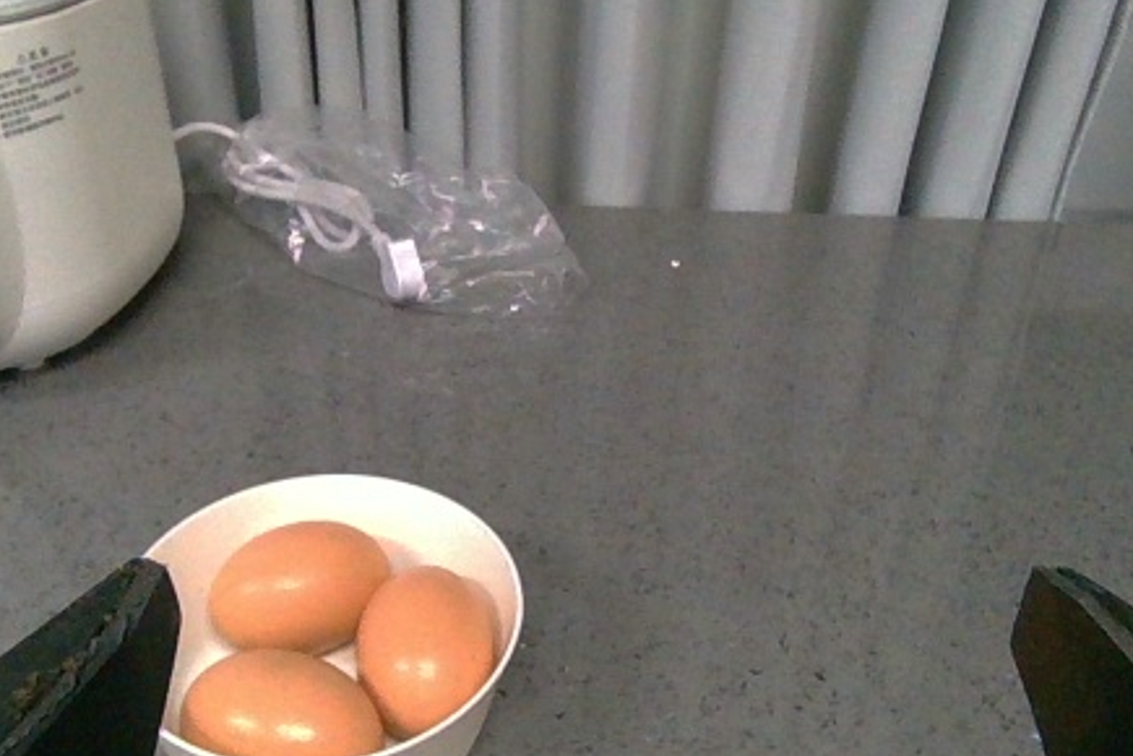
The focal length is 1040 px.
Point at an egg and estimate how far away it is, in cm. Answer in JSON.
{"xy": [293, 590], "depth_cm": 32.2}
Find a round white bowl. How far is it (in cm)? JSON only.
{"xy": [420, 525], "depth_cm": 35.1}
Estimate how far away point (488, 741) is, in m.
0.32
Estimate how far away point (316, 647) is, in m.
0.33
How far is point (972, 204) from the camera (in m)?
0.69
